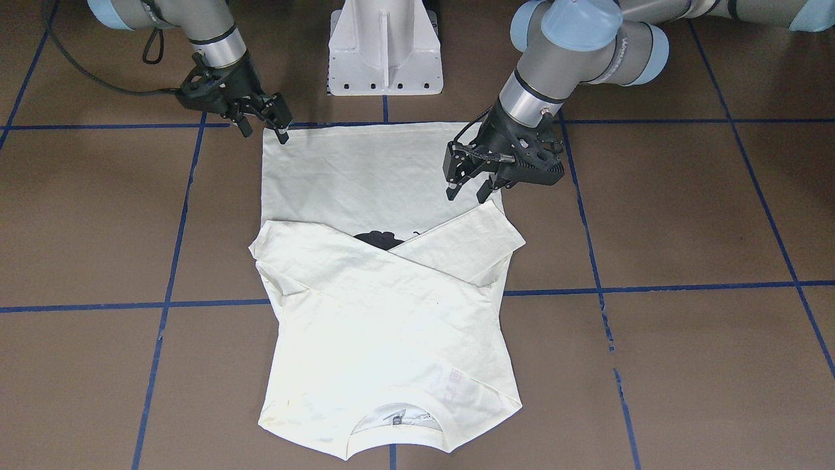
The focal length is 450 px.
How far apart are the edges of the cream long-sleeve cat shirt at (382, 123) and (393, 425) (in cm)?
61.3
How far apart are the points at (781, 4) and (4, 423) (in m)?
1.37
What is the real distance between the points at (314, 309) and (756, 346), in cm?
81.0
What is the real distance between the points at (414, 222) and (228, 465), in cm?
52.0
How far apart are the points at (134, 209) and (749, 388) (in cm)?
118.7
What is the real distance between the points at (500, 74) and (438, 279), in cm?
54.3
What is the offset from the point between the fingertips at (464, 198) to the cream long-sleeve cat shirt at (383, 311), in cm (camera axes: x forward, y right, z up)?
8.8, -13.7, -19.8
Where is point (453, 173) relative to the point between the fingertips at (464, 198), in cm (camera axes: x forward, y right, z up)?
-7.1, -2.3, 2.9
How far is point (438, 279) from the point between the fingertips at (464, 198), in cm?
18.6
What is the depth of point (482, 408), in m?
0.76
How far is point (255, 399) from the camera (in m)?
0.75
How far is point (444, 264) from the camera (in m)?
0.86
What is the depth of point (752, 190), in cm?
97.1
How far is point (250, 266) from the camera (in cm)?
84.8
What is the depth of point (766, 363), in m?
0.81
